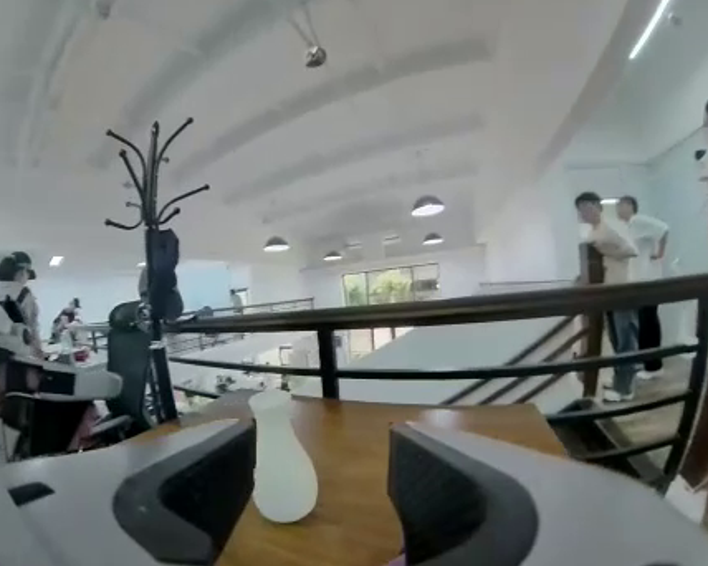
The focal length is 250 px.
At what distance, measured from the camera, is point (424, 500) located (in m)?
0.065

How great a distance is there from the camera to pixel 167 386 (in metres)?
0.604

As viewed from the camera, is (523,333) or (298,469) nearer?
(298,469)

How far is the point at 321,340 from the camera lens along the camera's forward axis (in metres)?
0.875

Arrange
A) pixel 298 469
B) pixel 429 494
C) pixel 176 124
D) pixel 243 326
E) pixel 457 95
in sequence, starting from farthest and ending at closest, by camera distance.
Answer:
pixel 457 95 → pixel 176 124 → pixel 243 326 → pixel 298 469 → pixel 429 494

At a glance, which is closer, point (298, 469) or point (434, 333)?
point (298, 469)

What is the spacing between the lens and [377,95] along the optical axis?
309.3 centimetres

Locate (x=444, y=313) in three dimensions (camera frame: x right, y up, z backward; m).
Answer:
(0.272, -0.089, -0.735)

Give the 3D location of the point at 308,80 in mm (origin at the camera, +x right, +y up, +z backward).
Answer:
(-495, 2589, -2684)

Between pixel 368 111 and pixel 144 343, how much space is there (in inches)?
156.03

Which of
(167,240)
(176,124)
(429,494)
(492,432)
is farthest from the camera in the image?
(176,124)

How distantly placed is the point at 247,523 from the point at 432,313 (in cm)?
68.4

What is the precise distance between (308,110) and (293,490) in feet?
13.328

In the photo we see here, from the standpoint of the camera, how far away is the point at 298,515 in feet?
0.857

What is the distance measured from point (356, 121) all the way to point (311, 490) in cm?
431.1

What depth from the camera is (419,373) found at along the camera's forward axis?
2.625ft

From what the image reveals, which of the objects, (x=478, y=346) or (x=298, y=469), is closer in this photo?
(x=298, y=469)

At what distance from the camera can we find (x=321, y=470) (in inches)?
15.72

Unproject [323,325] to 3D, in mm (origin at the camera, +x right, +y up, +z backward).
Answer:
(-107, -150, -867)

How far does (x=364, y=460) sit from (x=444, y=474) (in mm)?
475

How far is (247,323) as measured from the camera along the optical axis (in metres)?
0.981

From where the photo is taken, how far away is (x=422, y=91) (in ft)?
10.005

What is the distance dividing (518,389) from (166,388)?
2.356 m
